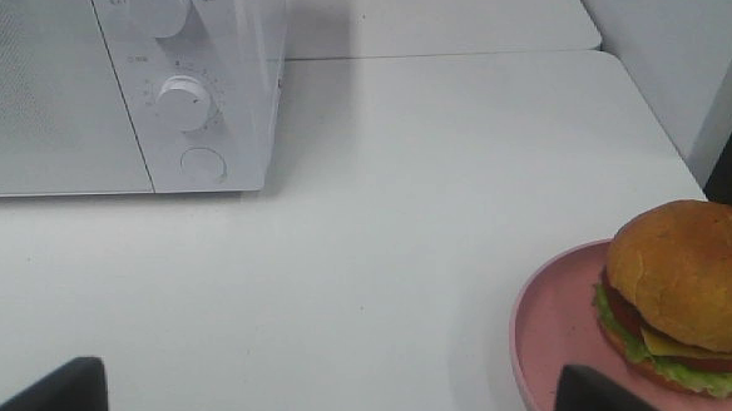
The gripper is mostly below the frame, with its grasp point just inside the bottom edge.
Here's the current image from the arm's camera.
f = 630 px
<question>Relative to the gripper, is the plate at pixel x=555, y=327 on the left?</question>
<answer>No</answer>
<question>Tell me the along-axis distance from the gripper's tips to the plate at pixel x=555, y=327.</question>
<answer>27.4 cm from the fingertips.</answer>
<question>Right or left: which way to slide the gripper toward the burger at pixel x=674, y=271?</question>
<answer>Pretty sure it's right.</answer>
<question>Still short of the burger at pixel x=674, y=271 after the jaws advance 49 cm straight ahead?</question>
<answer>No</answer>
